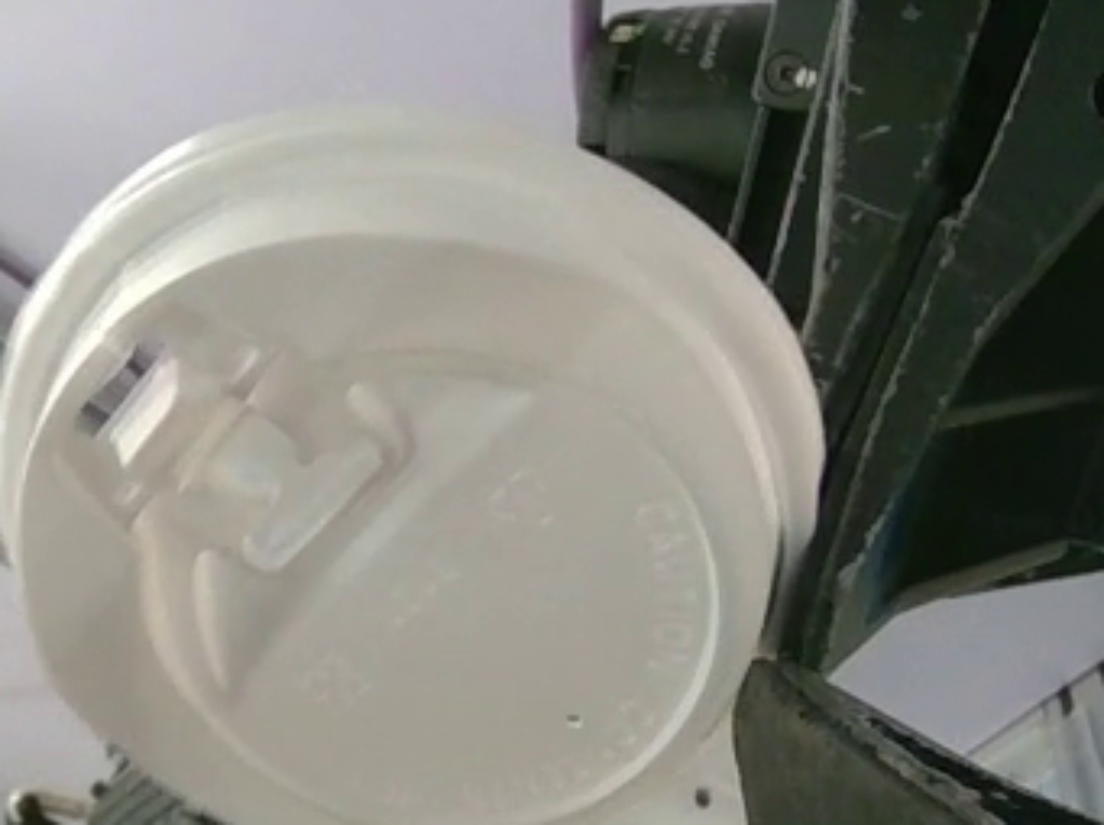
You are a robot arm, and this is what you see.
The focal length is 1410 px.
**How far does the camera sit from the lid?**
Approximately 13.5 cm

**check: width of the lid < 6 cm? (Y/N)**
N

